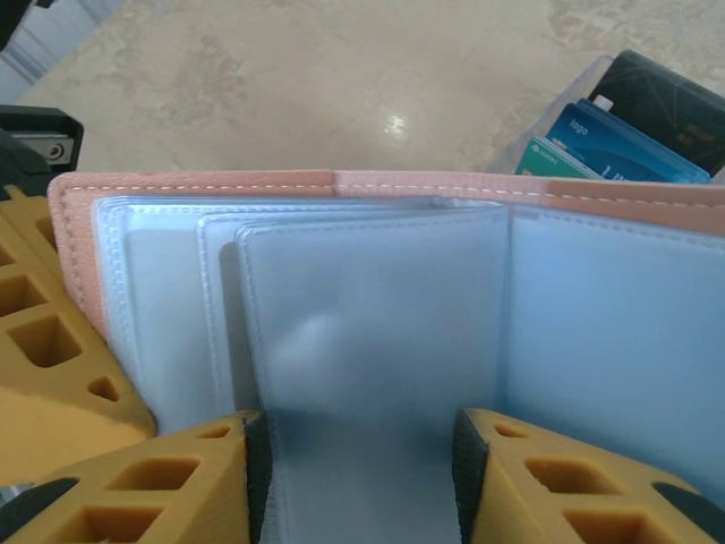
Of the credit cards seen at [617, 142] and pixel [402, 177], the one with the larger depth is the credit cards seen at [617, 142].
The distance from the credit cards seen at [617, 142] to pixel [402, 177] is 23.3 cm.
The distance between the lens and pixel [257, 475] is 8.5 cm.
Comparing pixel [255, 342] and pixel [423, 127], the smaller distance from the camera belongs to pixel [255, 342].
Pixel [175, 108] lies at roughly 44.5 cm from the camera.
